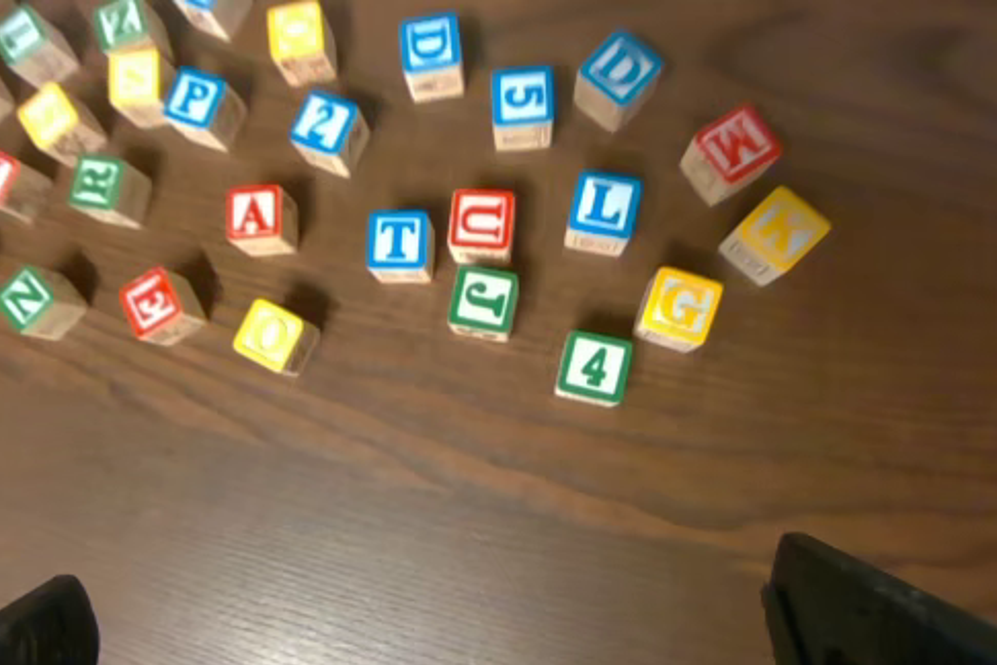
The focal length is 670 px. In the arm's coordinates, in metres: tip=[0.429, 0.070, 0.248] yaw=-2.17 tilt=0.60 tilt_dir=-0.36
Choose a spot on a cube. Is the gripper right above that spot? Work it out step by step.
Cube: at (622, 70)
Going straight down, the gripper lands at: (487, 511)
Gap right in the picture ≈ 0.071 m
Gap up in the picture ≈ 0.215 m
Picture right, in the arm's axes = (cos(yaw), sin(yaw)) = (cos(-2.17), sin(-2.17)) = (-0.564, -0.826)
Picture up, in the arm's axes = (-sin(yaw), cos(yaw)) = (0.826, -0.564)
Move = gap right × picture right + gap up × picture up = 0.071 × (-0.564, -0.826) + 0.215 × (0.826, -0.564) = (0.138, -0.180) m
Target = tip + move = (0.429, 0.070) + (0.138, -0.180) = (0.567, -0.110) m
Length of the move = √(0.138² + (-0.180)²) = 0.227 m
Lined up (within 0.02 m)? 0.227 ≥ 0.02, so no
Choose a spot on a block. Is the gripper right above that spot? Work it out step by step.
Block: at (735, 150)
Going straight down, the gripper lands at: (487, 511)
Gap right in the picture ≈ 0.121 m
Gap up in the picture ≈ 0.171 m
Picture right, in the arm's axes = (cos(yaw), sin(yaw)) = (cos(-2.17), sin(-2.17)) = (-0.564, -0.826)
Picture up, in the arm's axes = (-sin(yaw), cos(yaw)) = (0.826, -0.564)
Move = gap right × picture right + gap up × picture up = 0.121 × (-0.564, -0.826) + 0.171 × (0.826, -0.564) = (0.073, -0.196) m
Target = tip + move = (0.429, 0.070) + (0.073, -0.196) = (0.502, -0.126) m
Length of the move = √(0.073² + (-0.196)²) = 0.209 m
Lined up (within 0.02 m)? 0.209 ≥ 0.02, so no
